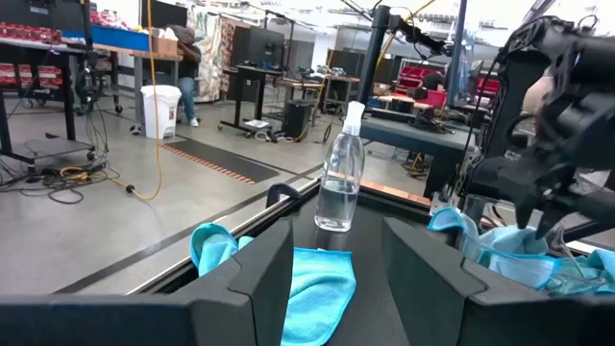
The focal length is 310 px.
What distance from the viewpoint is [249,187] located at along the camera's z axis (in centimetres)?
286.0

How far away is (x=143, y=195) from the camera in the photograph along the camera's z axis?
7.919 feet

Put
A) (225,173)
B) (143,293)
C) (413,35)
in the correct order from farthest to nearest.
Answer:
(225,173), (413,35), (143,293)

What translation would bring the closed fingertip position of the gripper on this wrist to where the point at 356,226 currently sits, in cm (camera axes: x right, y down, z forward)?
(8.7, 8.4, 53.7)

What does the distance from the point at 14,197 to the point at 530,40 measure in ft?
9.475

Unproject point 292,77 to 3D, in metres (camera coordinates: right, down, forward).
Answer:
(-0.299, -1.675, 5.261)

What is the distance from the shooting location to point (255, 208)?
8.226 feet

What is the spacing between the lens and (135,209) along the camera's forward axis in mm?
2209

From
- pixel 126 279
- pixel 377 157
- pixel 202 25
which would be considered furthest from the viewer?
pixel 202 25

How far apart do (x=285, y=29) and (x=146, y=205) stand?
4.325m

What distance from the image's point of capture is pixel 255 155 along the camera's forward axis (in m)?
3.785

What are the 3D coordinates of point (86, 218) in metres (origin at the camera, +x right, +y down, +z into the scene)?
(-1.457, 0.274, 2.002)

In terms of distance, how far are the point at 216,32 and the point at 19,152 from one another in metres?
3.726

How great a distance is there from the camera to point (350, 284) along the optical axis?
18.08 inches

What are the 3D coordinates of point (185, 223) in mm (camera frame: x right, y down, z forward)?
(-854, 323, 2132)

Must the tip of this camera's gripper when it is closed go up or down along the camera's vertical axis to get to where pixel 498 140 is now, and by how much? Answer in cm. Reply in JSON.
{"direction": "up", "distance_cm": 9.1}

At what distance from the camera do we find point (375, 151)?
475.3cm

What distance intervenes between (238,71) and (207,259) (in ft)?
14.011

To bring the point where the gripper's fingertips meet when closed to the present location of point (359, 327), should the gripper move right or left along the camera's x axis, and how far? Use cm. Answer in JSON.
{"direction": "right", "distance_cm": 5.2}

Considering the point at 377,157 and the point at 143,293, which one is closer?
the point at 143,293

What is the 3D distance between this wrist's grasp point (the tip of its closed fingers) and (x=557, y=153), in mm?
404

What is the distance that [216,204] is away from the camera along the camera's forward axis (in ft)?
8.127

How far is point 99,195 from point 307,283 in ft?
8.007

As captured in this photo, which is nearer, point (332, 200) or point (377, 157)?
point (332, 200)

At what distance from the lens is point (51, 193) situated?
222.9 centimetres

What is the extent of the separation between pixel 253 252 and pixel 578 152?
1.398 feet

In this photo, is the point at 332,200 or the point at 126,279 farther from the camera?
the point at 126,279
